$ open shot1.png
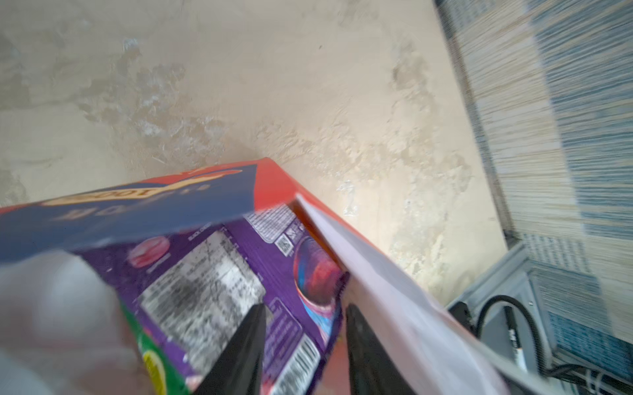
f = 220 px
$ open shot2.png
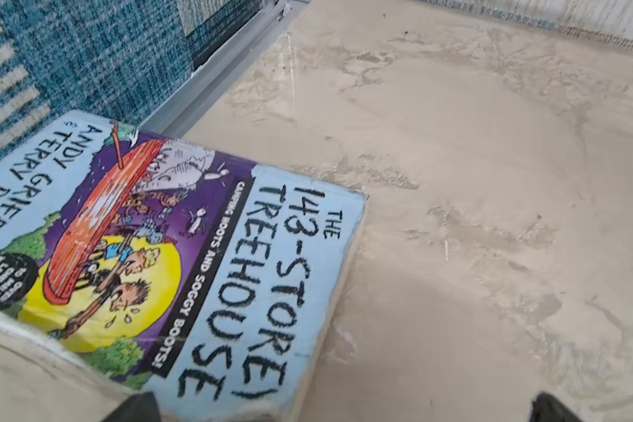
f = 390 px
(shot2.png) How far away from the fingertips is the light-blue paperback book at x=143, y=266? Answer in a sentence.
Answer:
The straight-line distance between the gripper tips and the light-blue paperback book at x=143, y=266 is 0.119 metres.
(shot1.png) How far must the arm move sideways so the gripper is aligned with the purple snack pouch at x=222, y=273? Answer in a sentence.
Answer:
The left/right displacement of the purple snack pouch at x=222, y=273 relative to the tool tip is 0.044 metres to the left.
